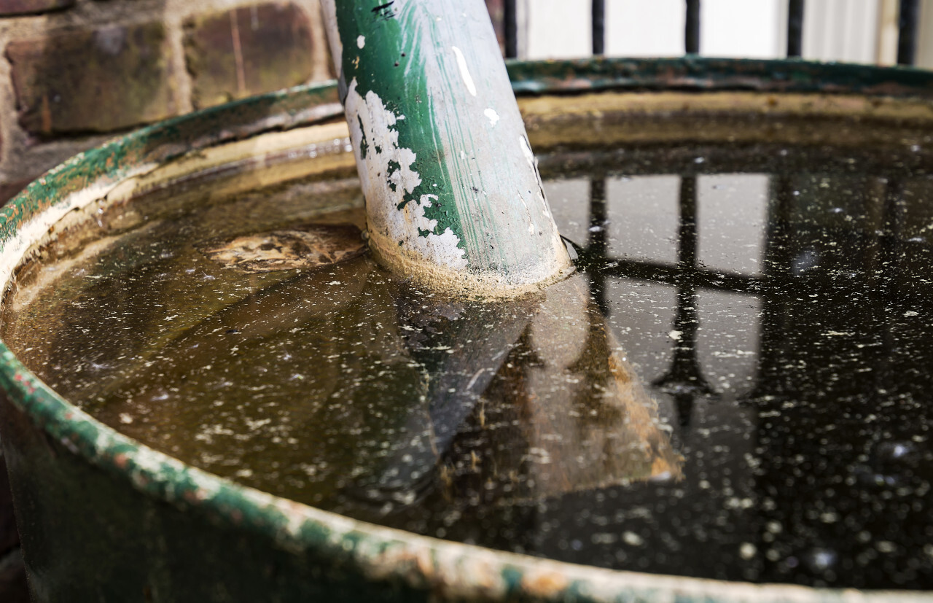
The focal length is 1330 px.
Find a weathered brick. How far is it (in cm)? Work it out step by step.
Pixel: (92, 79)
Edges: (14, 87), (169, 71)
Size in pixels = √((169 − 14)² + (87 − 71)²) = 156 px
Actual size ≈ 20.0 cm
Distance from the camera = focal length × actual size / size in pixels = 1330 × 20.0 / 156 = 170.5 cm
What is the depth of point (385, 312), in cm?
117.4
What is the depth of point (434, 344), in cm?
112.3
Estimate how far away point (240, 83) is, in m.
1.882
